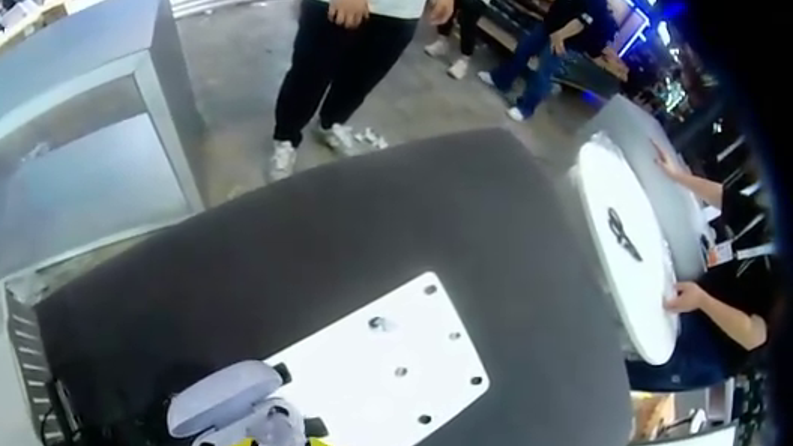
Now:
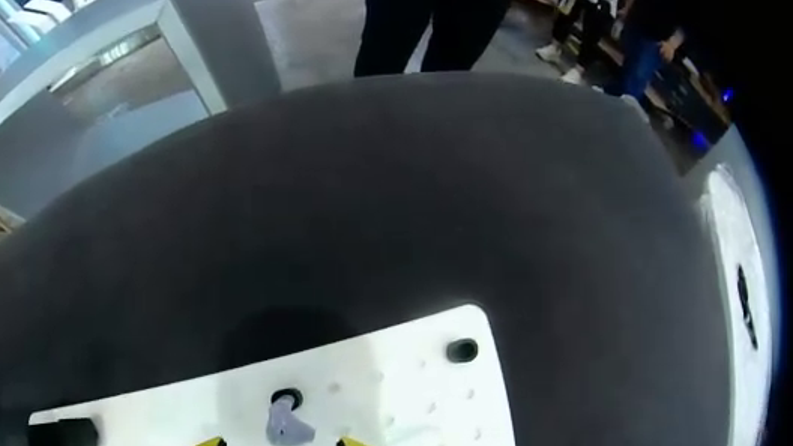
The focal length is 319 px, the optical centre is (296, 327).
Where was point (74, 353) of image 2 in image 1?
[232, 337]
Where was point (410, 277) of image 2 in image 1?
[405, 264]
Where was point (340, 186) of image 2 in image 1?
[366, 227]
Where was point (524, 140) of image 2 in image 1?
[441, 187]
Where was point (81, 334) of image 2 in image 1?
[236, 323]
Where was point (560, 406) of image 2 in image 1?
[477, 306]
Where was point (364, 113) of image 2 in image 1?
[365, 183]
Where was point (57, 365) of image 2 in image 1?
[216, 350]
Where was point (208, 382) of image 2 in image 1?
[339, 324]
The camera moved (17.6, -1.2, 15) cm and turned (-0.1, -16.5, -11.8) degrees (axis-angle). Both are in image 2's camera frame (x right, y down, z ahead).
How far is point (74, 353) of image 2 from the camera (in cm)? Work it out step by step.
Same point in image 1: (232, 337)
Lens distortion: too large to triangulate
Depth: about 17.5 cm
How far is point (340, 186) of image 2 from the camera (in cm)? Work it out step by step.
Same point in image 1: (366, 227)
Lens distortion: too large to triangulate
Depth: about 16.0 cm
